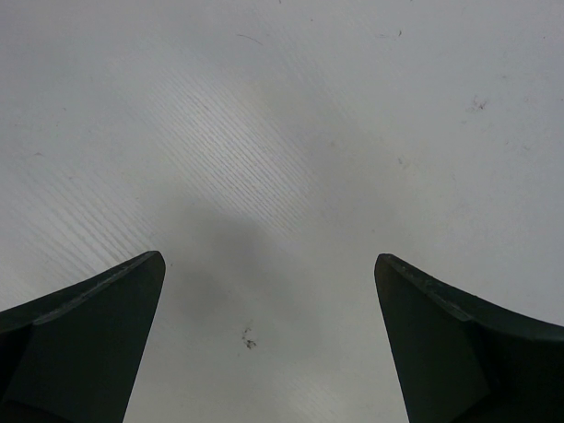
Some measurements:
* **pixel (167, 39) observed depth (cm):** 24.3
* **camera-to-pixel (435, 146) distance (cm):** 29.6
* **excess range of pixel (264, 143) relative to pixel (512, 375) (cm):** 20.1
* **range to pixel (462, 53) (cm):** 29.7
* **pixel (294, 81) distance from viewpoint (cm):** 26.5
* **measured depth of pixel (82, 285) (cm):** 10.3
